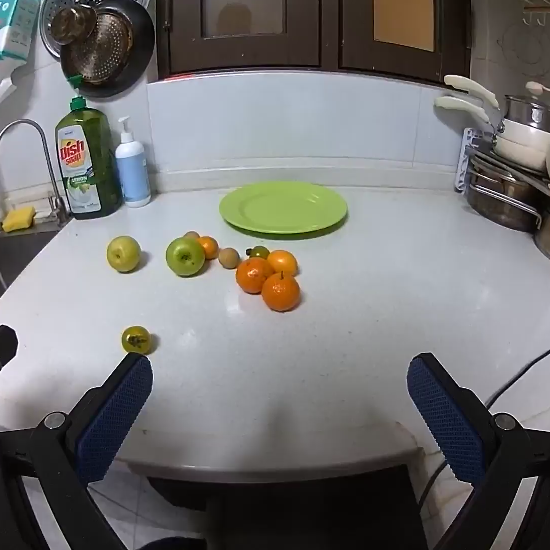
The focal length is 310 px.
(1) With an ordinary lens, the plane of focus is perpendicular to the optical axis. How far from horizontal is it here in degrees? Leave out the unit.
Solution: 54
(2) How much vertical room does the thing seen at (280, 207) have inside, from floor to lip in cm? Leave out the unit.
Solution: 1.6
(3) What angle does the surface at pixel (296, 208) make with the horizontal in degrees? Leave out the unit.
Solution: 2
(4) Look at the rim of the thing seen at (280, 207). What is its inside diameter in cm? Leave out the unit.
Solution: 19.5
